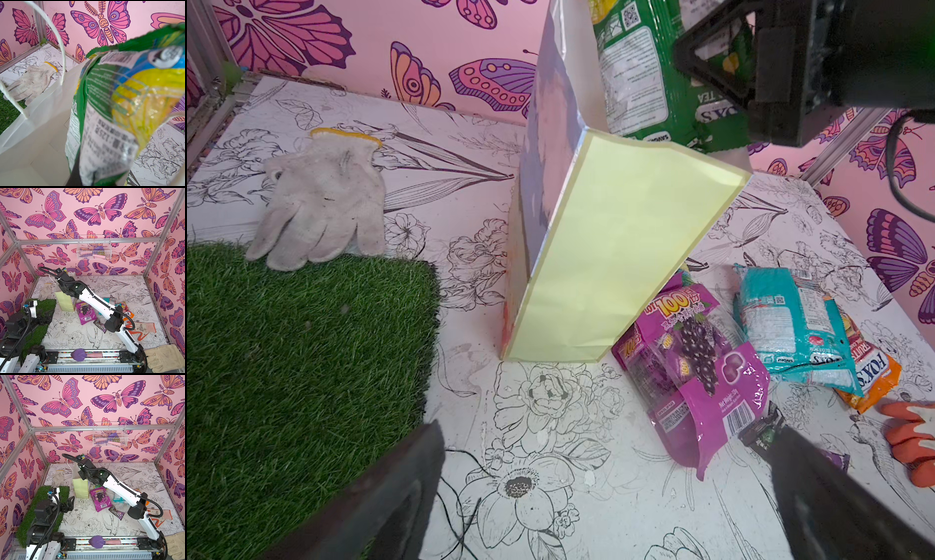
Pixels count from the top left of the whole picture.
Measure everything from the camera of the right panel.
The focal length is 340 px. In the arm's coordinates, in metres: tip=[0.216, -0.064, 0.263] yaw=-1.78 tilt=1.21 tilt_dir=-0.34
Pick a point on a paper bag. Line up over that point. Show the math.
Paper bag: pixel (611, 252)
Going straight down, the gripper lands at: (498, 529)
Gap right in the picture ≈ 0.030 m
Gap up in the picture ≈ 0.131 m
Picture right, in the arm's axes = (cos(yaw), sin(yaw)) = (cos(-1.78), sin(-1.78)) = (-0.208, -0.978)
Picture up, in the arm's axes = (-sin(yaw), cos(yaw)) = (0.978, -0.208)
Move = gap right · picture right + gap up · picture up = 0.030 · (-0.208, -0.978) + 0.131 · (0.978, -0.208) = (0.122, -0.057) m
Target = tip + move = (0.216, -0.064) + (0.122, -0.057) = (0.338, -0.121) m
Distance to move = √(0.122² + (-0.057)²) = 0.135 m
Lined up before moving (within 0.02 m)? 0.135 ≥ 0.02, so no
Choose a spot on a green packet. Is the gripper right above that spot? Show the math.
Green packet: pixel (636, 77)
Going straight down, the gripper lands at: (498, 529)
Gap right in the picture ≈ 0.023 m
Gap up in the picture ≈ 0.215 m
Picture right, in the arm's axes = (cos(yaw), sin(yaw)) = (cos(-1.78), sin(-1.78)) = (-0.208, -0.978)
Picture up, in the arm's axes = (-sin(yaw), cos(yaw)) = (0.978, -0.208)
Move = gap right · picture right + gap up · picture up = 0.023 · (-0.208, -0.978) + 0.215 · (0.978, -0.208) = (0.205, -0.067) m
Target = tip + move = (0.216, -0.064) + (0.205, -0.067) = (0.421, -0.131) m
Distance to move = √(0.205² + (-0.067)²) = 0.216 m
Lined up (within 0.02 m)? 0.216 ≥ 0.02, so no
